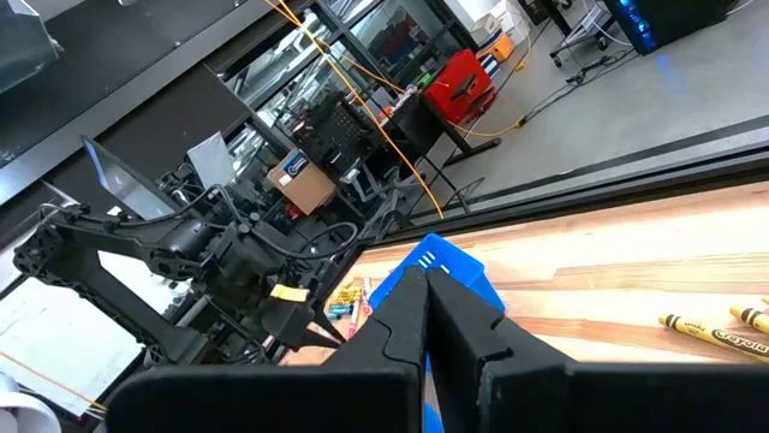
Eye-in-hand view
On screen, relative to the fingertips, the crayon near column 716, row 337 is lower.
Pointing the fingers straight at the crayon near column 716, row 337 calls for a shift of 0.173 meters to the right and 0.085 meters down.
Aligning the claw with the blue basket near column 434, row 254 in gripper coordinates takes 0.040 meters to the right and 0.157 meters down.
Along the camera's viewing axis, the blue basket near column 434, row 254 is 0.479 meters out.
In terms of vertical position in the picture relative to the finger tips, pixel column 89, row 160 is further up.
